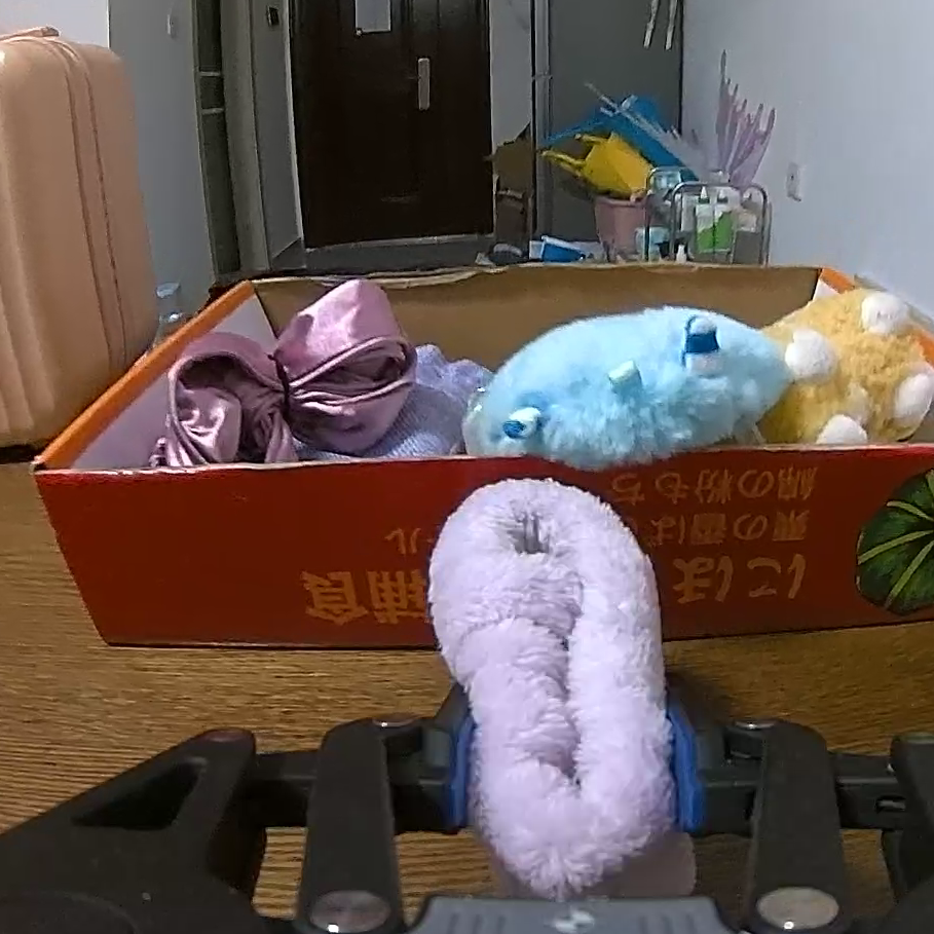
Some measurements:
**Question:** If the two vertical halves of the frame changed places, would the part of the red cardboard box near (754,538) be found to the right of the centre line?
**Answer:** no

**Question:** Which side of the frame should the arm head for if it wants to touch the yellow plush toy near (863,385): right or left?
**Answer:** right

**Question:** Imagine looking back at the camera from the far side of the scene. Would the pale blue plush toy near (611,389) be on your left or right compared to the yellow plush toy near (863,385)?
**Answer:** right

